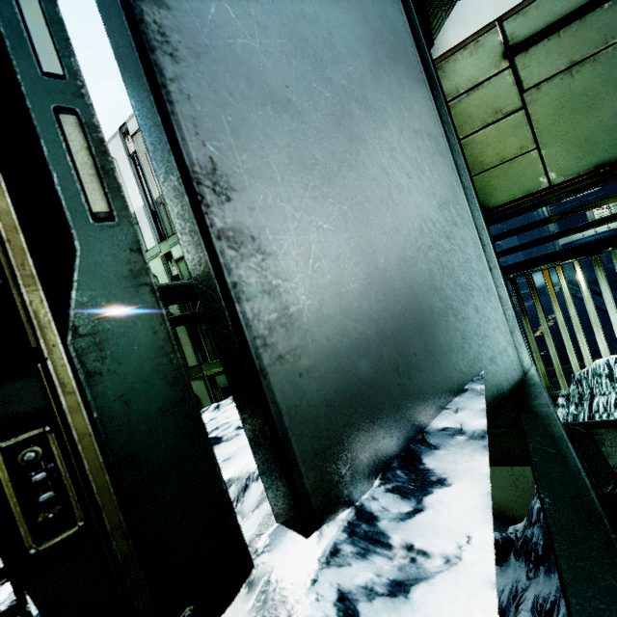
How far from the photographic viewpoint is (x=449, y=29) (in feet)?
10.8

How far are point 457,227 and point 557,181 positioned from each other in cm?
243

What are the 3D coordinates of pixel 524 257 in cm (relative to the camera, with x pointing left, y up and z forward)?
(-1479, 346, 2108)

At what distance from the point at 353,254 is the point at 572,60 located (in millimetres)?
3668

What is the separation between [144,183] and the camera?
6.25 m

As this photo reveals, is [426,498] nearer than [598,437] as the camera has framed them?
Yes

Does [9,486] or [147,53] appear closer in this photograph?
[9,486]

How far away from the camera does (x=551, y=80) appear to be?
9.82 feet

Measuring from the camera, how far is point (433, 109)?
1.73 m

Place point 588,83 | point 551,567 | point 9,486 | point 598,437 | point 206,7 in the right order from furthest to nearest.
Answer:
point 588,83, point 551,567, point 598,437, point 206,7, point 9,486

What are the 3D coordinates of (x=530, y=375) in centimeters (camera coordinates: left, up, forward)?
(-130, -39, 180)

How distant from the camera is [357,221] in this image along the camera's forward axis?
1.11 metres

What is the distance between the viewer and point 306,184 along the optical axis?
99 cm

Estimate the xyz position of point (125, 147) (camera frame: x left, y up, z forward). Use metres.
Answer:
(3.71, 3.28, 6.27)

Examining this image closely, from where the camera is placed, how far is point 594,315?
3227 mm

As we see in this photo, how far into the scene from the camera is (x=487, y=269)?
1760 mm

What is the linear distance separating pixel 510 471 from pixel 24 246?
4.89 meters

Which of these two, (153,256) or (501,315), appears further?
(153,256)

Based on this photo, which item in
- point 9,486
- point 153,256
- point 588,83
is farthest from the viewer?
point 153,256

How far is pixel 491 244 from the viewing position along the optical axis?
1.87 m

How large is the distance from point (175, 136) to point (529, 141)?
376 centimetres

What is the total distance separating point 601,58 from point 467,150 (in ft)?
4.00

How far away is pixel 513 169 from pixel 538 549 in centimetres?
332
